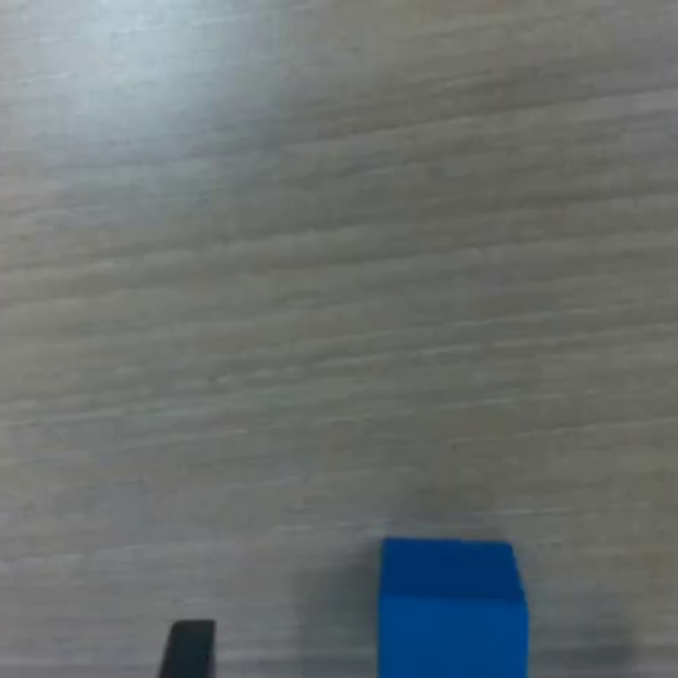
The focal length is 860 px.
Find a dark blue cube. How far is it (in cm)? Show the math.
Pixel: (452, 601)
Edge pixels: (380, 608), (526, 608)
Size in the image = 526 - 380 = 146 px
Actual size ≈ 2.4 cm
Distance from the camera = focal length * actual size / size in the image = 860 * 2.4 / 146 = 14.1 cm
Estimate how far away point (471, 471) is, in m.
0.170
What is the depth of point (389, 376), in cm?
16.9
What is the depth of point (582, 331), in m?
0.163
